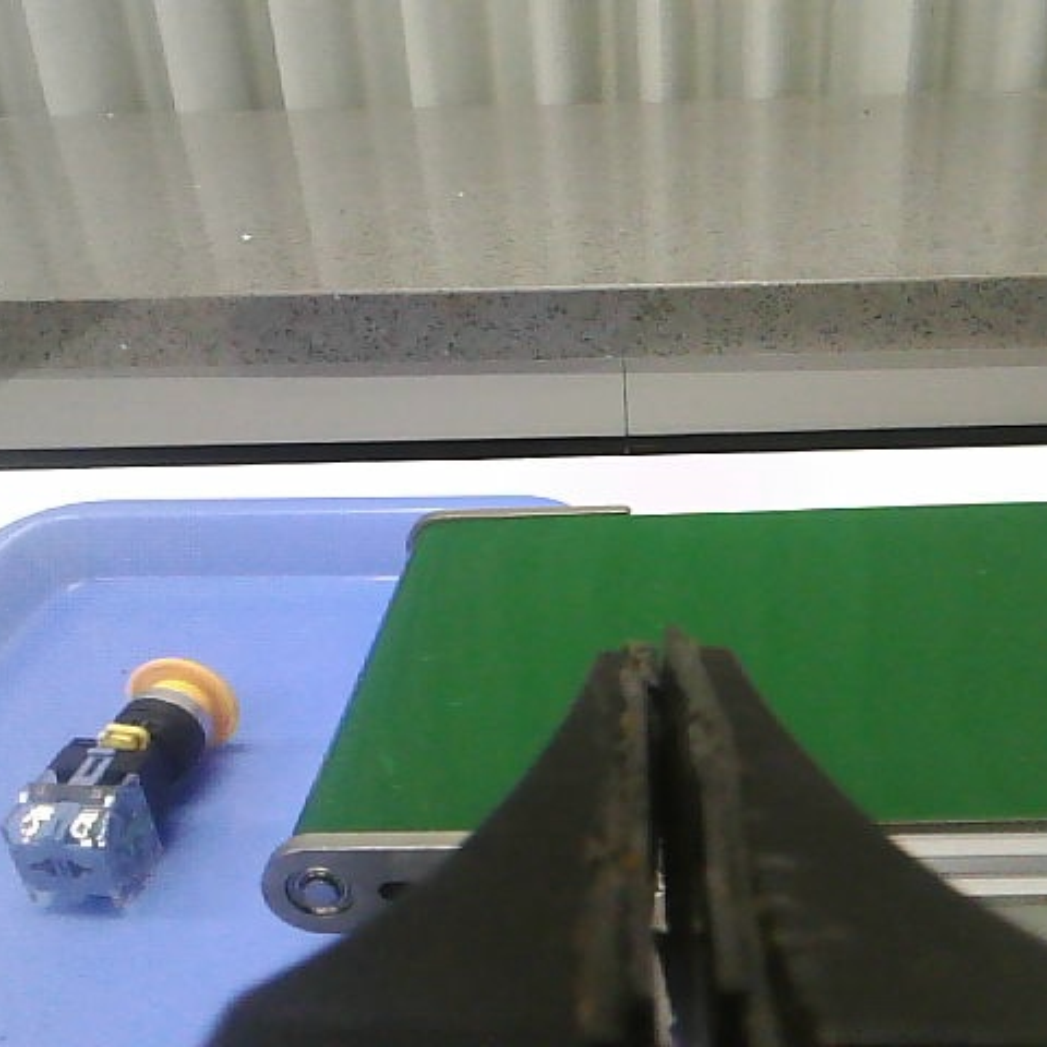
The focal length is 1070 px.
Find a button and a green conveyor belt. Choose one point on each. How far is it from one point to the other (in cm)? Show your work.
Button: at (121, 764), depth ~ 32.5 cm
Green conveyor belt: at (873, 655), depth ~ 30.6 cm
Offset in the image plane ~ 22.6 cm
Depth offset = 32.5 - 30.6 = 1.9 cm
Distance = sqrt(offset in the image plane**2 + depth offset**2) = sqrt(22.6**2 + 1.9**2) = 22.7 cm
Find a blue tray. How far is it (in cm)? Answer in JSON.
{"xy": [217, 611], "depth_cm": 45.5}
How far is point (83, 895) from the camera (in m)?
0.317
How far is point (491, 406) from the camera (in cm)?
57.6
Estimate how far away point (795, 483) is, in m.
0.541
